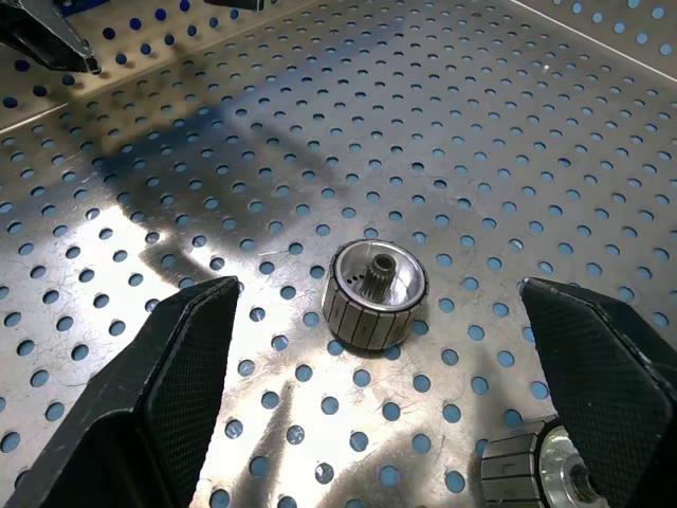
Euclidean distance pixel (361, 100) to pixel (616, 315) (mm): 188
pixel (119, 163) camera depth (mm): 204
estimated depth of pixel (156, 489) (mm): 61
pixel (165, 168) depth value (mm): 202
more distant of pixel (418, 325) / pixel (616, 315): pixel (418, 325)
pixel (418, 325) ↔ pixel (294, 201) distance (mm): 79
